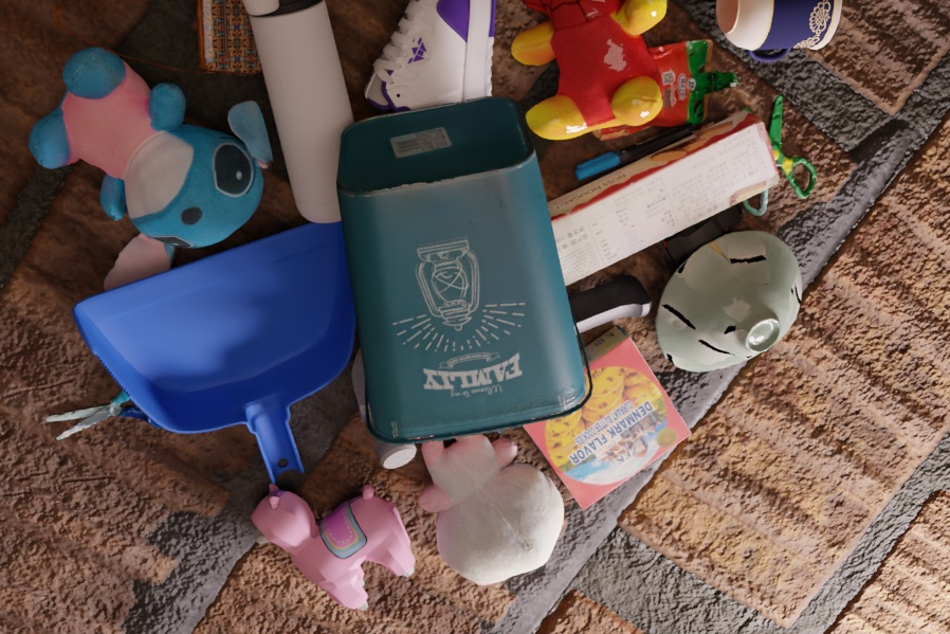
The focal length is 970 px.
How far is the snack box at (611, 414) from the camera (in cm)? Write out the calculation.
Edges: (544, 457), (656, 377)
Real size ≈ 14.5 cm
Size in pixels = √((656 - 544)² + (457 - 377)²) = 138 px
Distance = focal length · real size / size in pixels = 970 · 14.5 / 138 = 101.9 cm
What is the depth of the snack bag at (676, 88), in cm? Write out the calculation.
Edges: (595, 135), (736, 76)
Real size ≈ 14.7 cm
Size in pixels = √((736 - 595)² + (135 - 76)²) = 153 px
Distance = focal length · real size / size in pixels = 970 · 14.7 / 153 = 93.2 cm
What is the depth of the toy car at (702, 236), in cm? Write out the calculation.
Edges: (666, 257), (743, 206)
Real size ≈ 9.3 cm
Size in pixels = √((743 - 666)² + (257 - 206)²) = 92 px
Distance = focal length · real size / size in pixels = 970 · 9.3 / 92 = 98.1 cm
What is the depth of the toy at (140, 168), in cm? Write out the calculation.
Edges: (98, 47), (207, 247)
Real size ≈ 19.4 cm
Size in pixels = √((207 - 98)² + (247 - 47)²) = 228 px
Distance = focal length · real size / size in pixels = 970 · 19.4 / 228 = 82.5 cm
